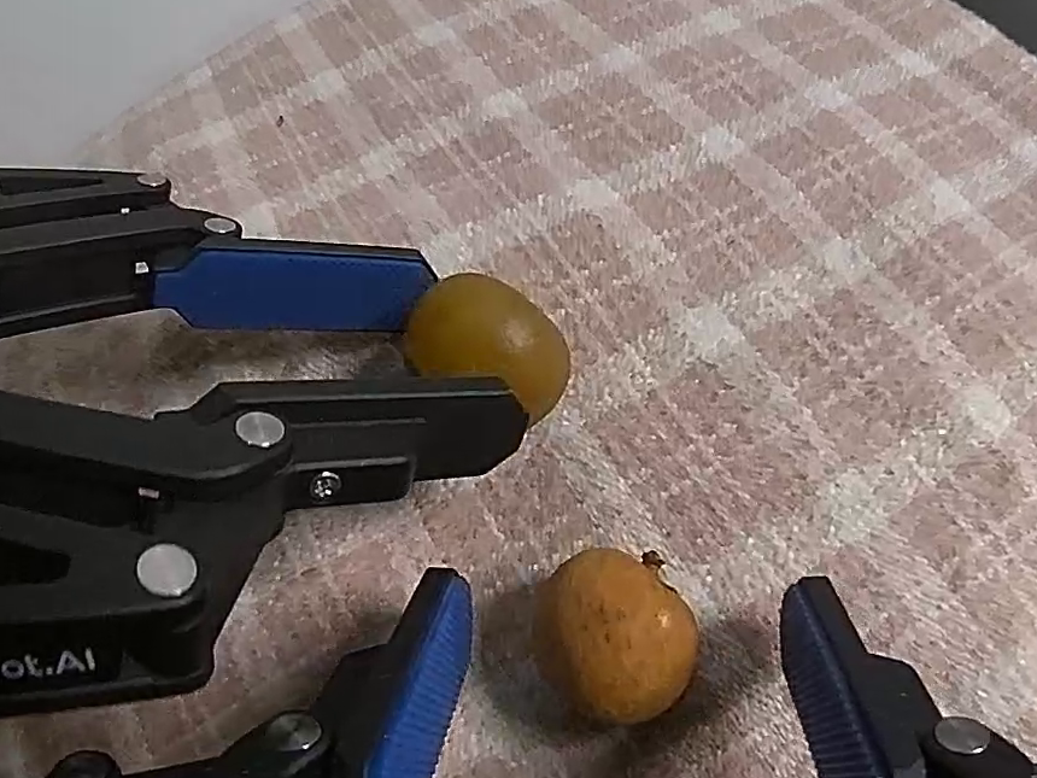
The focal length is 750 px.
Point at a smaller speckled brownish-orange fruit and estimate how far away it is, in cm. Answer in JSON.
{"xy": [617, 651], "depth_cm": 11.0}
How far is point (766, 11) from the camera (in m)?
0.217
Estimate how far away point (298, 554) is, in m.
0.139
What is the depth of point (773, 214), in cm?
17.5
